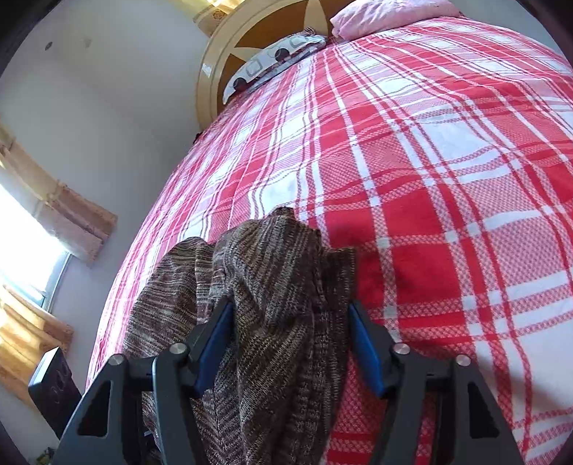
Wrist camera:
the point at column 298, row 244 vs the point at column 289, row 135 nearer - the point at column 298, row 244
the point at column 319, row 299 range from camera - 10.9 centimetres
straight-line distance the point at column 357, row 60 to the point at column 298, row 244 - 47.6 centimetres
range to the point at column 357, row 60 - 36.4 centimetres
the point at column 211, row 93 depth (from camera) - 134.6 centimetres
larger camera distance the point at column 236, row 278 or the point at column 349, row 172 - the point at column 349, row 172
